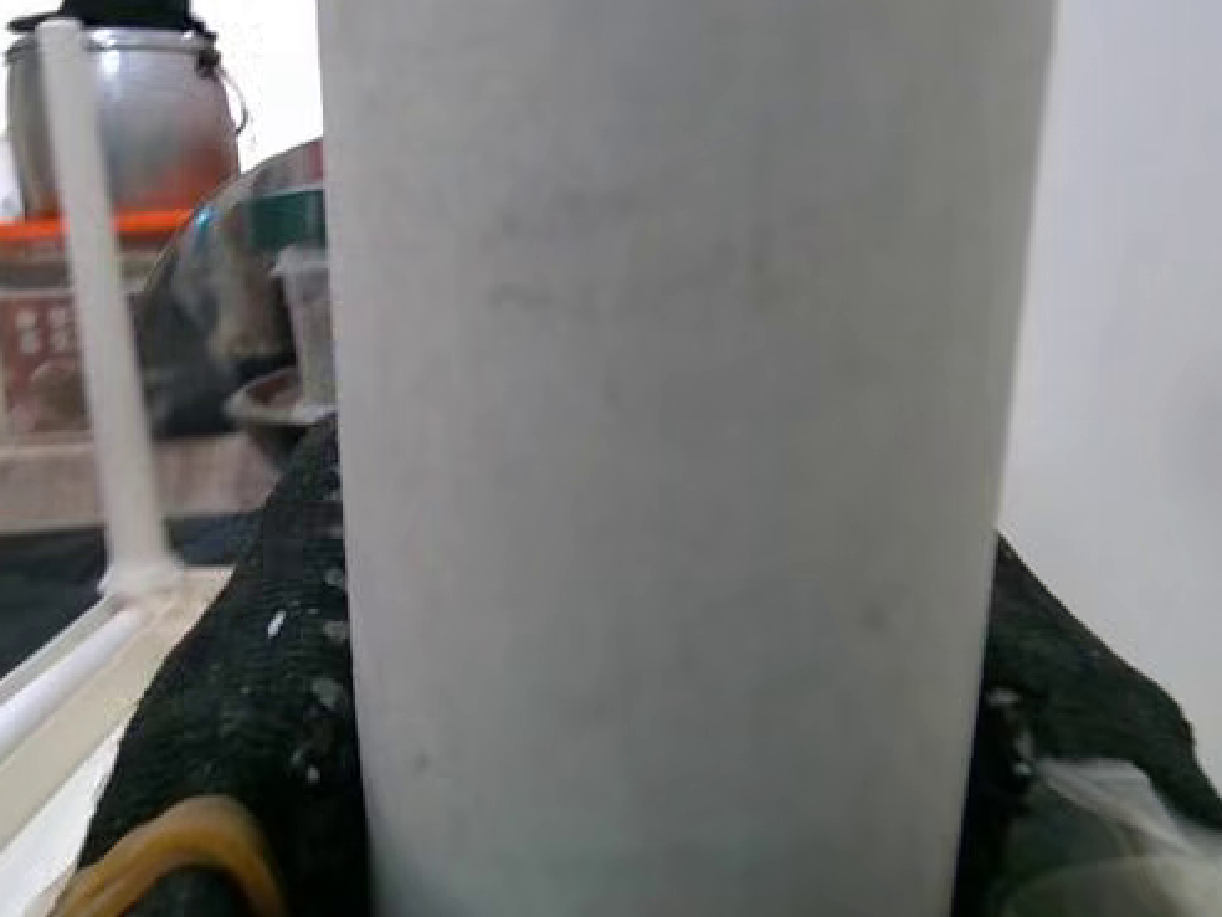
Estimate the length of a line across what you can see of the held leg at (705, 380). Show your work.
True size ≈ 4.1 cm
Edges: (341, 380), (1012, 380)
Size in the image = 1012 - 341 = 671 px
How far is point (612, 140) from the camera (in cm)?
5.3
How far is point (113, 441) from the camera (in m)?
0.69
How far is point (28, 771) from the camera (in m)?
0.47
